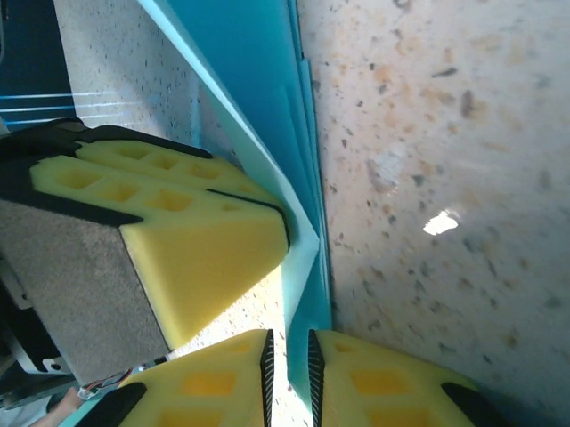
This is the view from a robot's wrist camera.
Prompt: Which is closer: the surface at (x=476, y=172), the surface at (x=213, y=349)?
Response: The surface at (x=476, y=172)

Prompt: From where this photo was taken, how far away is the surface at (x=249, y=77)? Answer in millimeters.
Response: About 89 millimeters

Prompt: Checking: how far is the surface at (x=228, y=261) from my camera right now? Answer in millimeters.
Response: About 84 millimeters

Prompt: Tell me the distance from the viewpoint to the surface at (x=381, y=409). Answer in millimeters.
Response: About 56 millimeters

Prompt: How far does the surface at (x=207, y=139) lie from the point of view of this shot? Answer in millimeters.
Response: About 133 millimeters

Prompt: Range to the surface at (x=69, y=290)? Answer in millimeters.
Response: About 79 millimeters

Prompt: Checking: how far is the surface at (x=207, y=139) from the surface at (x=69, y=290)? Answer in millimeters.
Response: About 74 millimeters

